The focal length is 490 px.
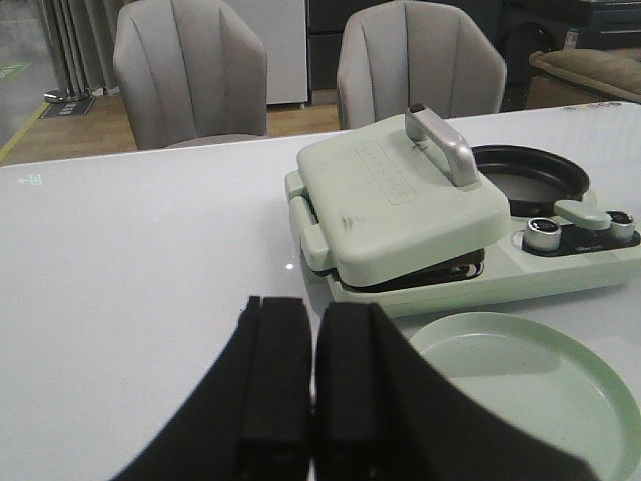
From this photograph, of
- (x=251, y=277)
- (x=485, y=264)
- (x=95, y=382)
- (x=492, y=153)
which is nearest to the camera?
(x=95, y=382)

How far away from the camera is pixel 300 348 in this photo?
0.093m

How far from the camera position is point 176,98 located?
166.3 centimetres

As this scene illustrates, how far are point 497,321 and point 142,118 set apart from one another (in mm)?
1382

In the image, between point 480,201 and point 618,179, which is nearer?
point 480,201

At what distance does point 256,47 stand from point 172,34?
0.280 metres

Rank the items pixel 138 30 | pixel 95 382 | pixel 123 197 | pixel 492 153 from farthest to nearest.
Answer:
1. pixel 138 30
2. pixel 123 197
3. pixel 492 153
4. pixel 95 382

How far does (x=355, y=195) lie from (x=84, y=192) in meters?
0.469

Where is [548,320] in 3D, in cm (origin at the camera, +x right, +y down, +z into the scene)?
(22.5, 10.1, 49.1)

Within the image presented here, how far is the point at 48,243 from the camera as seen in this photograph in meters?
0.631

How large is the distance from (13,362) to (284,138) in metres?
0.594

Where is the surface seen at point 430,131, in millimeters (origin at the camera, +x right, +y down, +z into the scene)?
(109, -86, 492)

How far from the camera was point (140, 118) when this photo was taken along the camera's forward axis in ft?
5.114

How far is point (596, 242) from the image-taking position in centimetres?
49.9

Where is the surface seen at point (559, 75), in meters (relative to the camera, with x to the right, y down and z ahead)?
(0.836, -0.501, 1.741)

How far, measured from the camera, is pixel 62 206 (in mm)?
713

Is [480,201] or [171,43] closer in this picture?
[480,201]

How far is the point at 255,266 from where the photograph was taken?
57.8cm

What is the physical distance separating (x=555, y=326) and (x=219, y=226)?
1.361 feet

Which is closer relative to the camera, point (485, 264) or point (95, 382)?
point (95, 382)

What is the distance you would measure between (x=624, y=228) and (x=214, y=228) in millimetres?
472

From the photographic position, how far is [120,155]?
0.873 m

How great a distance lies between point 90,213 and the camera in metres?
0.694
